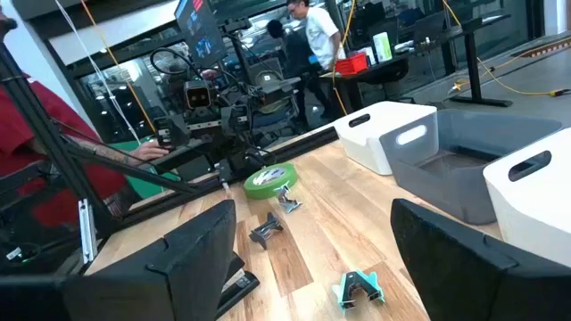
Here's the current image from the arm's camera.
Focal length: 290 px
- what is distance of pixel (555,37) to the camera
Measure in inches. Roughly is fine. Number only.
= 156
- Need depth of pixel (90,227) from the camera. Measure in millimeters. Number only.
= 653
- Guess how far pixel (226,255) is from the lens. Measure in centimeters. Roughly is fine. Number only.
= 9
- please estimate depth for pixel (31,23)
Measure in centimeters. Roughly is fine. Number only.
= 302
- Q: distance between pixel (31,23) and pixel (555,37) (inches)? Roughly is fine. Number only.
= 255
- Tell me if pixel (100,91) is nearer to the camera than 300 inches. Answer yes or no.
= Yes.
